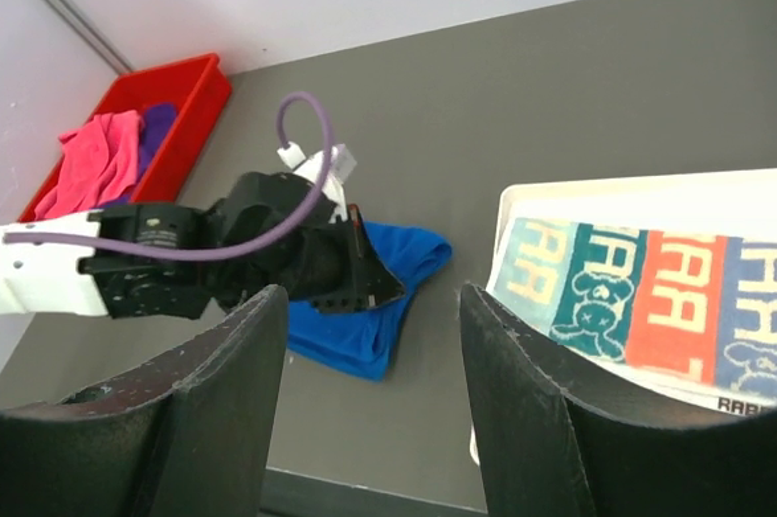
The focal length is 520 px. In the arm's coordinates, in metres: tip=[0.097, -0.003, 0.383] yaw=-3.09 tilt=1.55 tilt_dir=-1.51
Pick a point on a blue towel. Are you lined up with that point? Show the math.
Blue towel: at (354, 343)
Spot straight below the gripper: (553, 513)
Gap right in the picture ~ -0.176 m
Gap up in the picture ~ 0.173 m
Picture right, in the arm's axes = (cos(yaw), sin(yaw)) = (cos(-3.09), sin(-3.09)) = (-0.999, -0.052)
Picture up, in the arm's axes = (-sin(yaw), cos(yaw)) = (0.052, -0.999)
Move = gap right * picture right + gap up * picture up = -0.176 * (-0.999, -0.052) + 0.173 * (0.052, -0.999) = (0.185, -0.164) m
Target = tip + move = (0.097, -0.003) + (0.185, -0.164) = (0.282, -0.167) m
Length of the move = sqrt(0.185**2 + (-0.164)**2) = 0.247 m
Lined up (within 0.02 m)? 0.247 >= 0.02, so no
